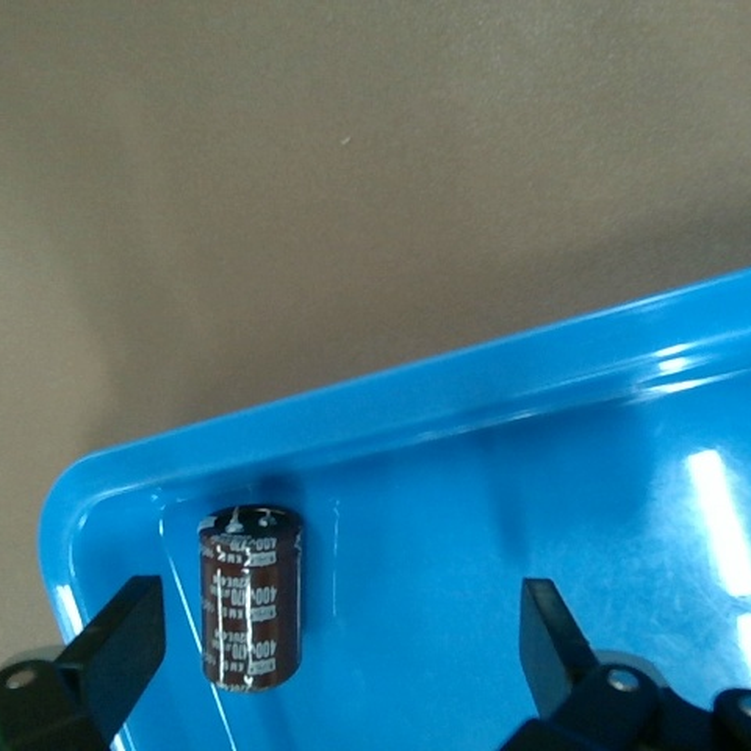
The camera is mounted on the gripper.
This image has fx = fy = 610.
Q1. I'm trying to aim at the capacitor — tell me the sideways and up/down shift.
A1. Left 2.5 cm and up 0.3 cm

